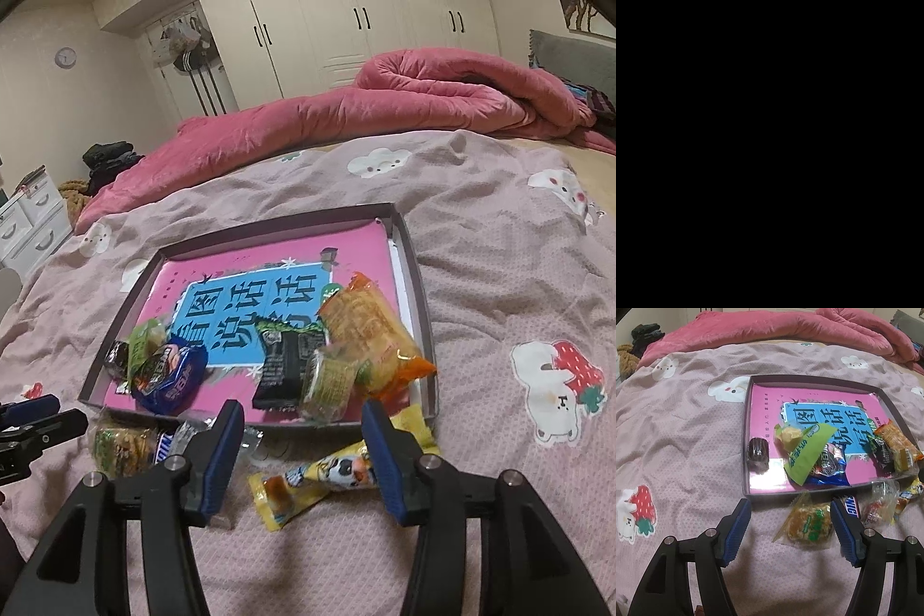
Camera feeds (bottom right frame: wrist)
Prompt: From this photo, how wide is the brown cake @ <758, 452>? Use centimeters. Digits only.
Response: 2.6

Prompt: What distance is there between the green packet @ <807, 453> and the blue packet @ <829, 467>? Use centimeters. Digits only.
Response: 3.3

Prompt: Work out how far the candy bar @ <853, 507> is from the camera's viewpoint. Use centimeters. Digits only.
Response: 17.2

Prompt: Along whichever side is longest, how long is the brown cake @ <758, 452>? Use centimeters. Digits only.
Response: 4.6

